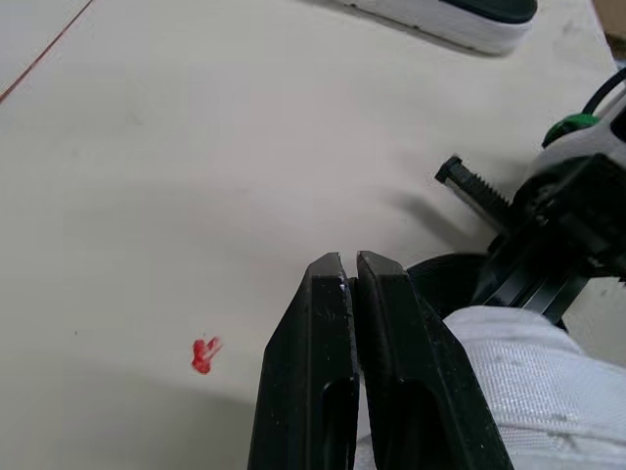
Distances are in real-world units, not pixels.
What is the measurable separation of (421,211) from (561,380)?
11.3cm

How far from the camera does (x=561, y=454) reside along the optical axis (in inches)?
3.61

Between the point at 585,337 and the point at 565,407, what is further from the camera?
the point at 585,337

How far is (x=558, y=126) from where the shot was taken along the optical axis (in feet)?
0.635

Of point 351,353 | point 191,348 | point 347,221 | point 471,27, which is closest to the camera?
point 351,353

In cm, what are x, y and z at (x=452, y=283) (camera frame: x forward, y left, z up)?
(17.2, -6.2, -2.1)

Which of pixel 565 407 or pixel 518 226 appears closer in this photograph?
pixel 565 407

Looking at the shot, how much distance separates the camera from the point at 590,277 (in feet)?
0.515

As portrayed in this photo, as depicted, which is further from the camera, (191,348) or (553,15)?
(553,15)

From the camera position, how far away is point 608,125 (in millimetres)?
145

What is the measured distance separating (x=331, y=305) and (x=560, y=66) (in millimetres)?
339

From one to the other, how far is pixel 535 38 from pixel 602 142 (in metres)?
0.225

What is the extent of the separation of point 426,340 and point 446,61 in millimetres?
269

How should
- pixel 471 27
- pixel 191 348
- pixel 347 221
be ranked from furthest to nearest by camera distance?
pixel 471 27 > pixel 347 221 > pixel 191 348

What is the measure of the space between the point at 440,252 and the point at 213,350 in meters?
0.117

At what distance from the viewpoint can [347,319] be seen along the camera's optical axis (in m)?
0.066

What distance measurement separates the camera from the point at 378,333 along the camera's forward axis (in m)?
0.068

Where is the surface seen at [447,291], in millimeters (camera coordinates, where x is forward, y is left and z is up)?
(171, -59, -24)

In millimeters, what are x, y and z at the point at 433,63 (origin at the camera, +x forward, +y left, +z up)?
(273, -85, 124)

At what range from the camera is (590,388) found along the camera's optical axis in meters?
0.105

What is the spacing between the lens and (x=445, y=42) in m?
0.289

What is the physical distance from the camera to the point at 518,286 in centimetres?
15.0

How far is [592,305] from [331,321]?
0.188 m
